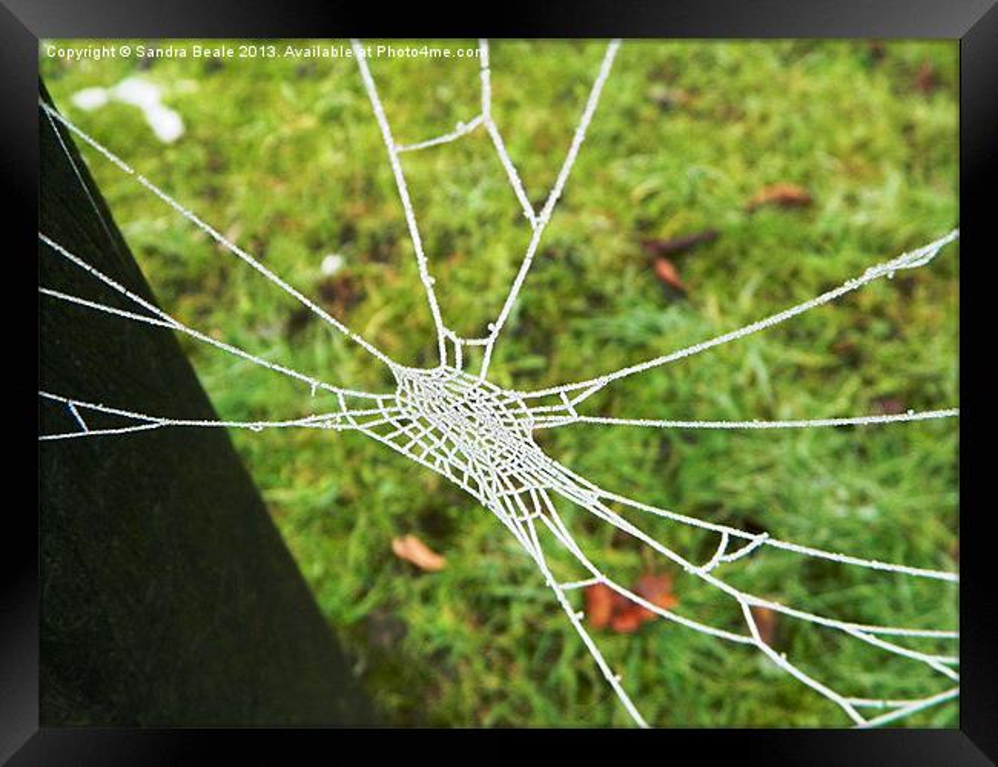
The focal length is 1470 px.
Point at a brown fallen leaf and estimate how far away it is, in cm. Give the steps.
Pixel: (625, 608)
Edges: (587, 614), (671, 592)
Size in pixels = sqrt((671 - 587)^2 + (614 - 592)^2) = 87 px
Actual size: about 6.5 cm
Depth = focal length * actual size / size in pixels = 1470 * 6.5 / 87 = 109.8 cm
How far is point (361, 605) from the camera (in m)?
1.112
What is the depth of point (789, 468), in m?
1.140
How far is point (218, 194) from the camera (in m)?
1.244
